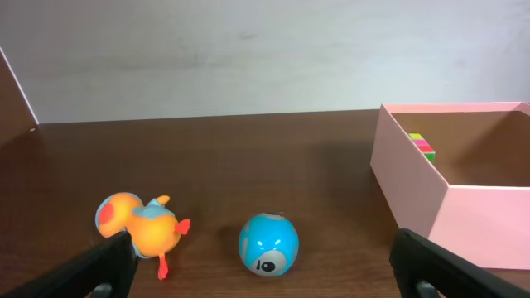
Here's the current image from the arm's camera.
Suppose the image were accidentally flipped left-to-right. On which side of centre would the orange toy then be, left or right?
right

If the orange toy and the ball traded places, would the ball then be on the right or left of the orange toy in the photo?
left

